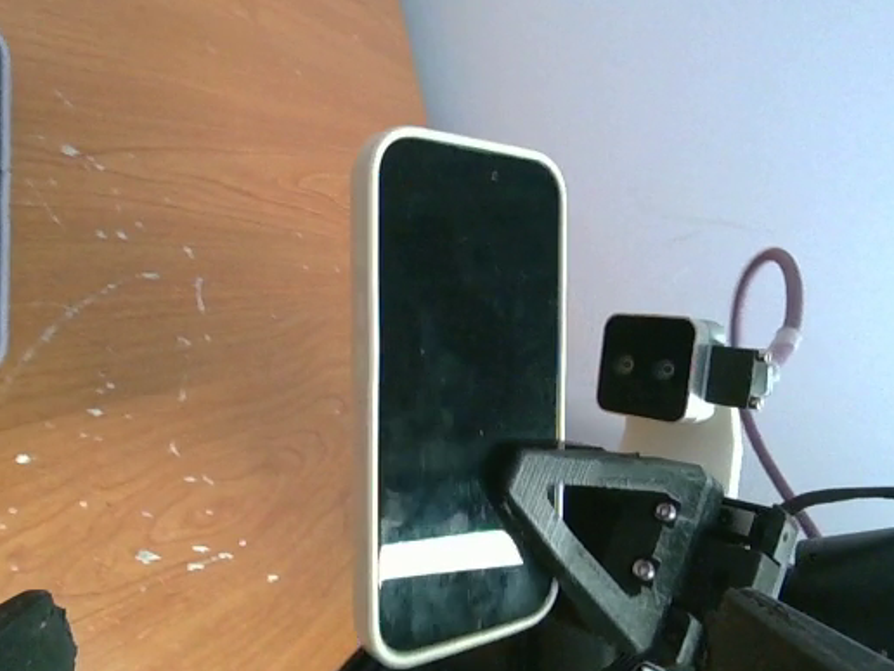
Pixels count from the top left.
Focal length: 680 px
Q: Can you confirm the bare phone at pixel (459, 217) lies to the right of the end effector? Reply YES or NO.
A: YES
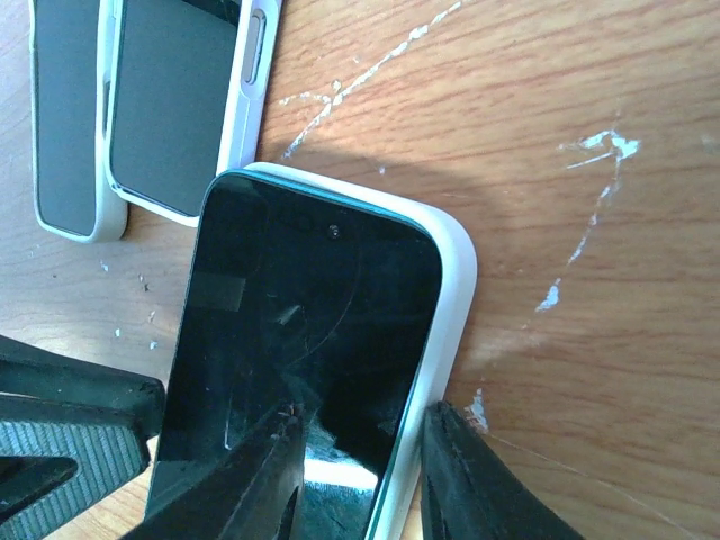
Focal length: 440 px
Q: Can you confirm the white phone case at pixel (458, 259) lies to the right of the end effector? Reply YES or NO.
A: YES
